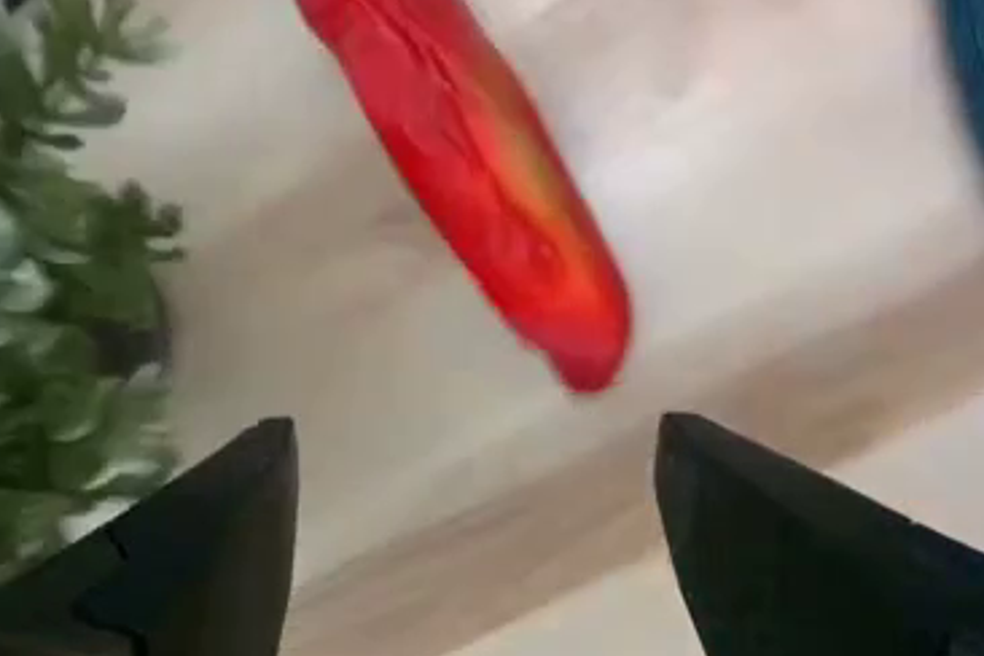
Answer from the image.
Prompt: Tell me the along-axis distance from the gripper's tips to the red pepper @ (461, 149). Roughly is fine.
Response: Around 0.10 m forward.

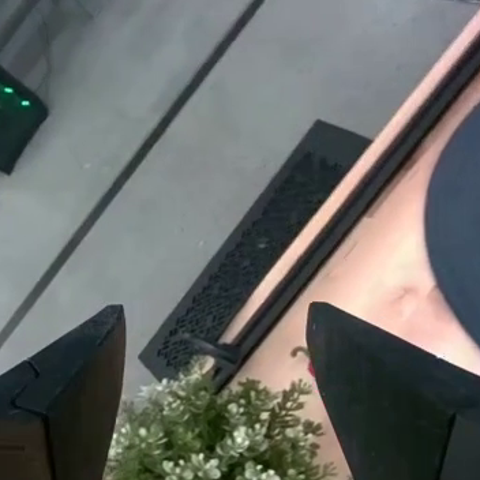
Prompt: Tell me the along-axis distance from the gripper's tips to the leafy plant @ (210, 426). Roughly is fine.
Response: Around 0.15 m forward.

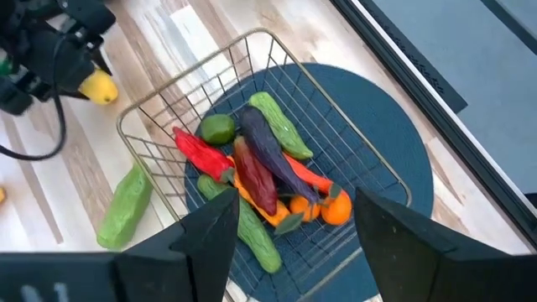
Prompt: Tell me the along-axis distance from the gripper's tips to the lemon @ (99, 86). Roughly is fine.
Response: Around 0.31 m forward.

